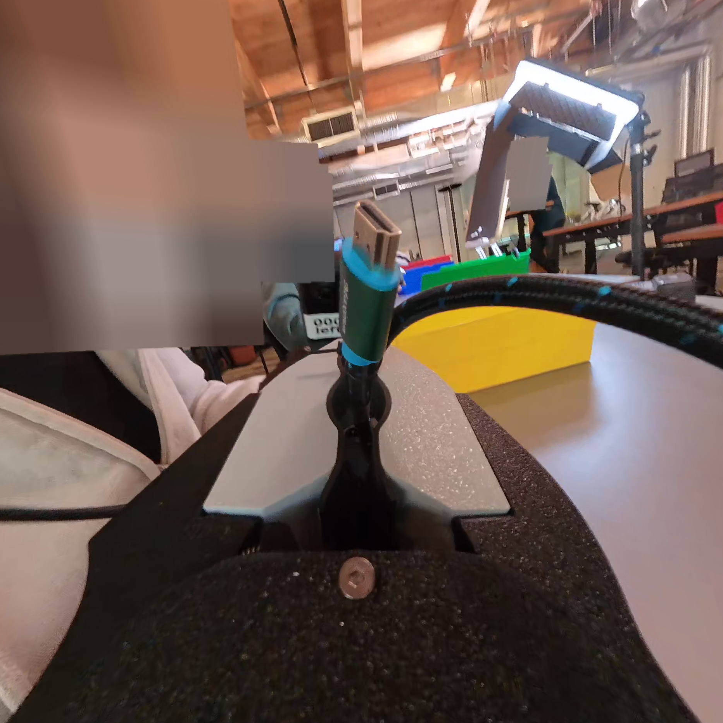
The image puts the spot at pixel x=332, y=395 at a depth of 96 mm.
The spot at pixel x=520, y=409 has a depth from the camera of 357 mm.
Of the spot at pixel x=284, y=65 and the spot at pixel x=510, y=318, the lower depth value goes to the spot at pixel x=510, y=318.
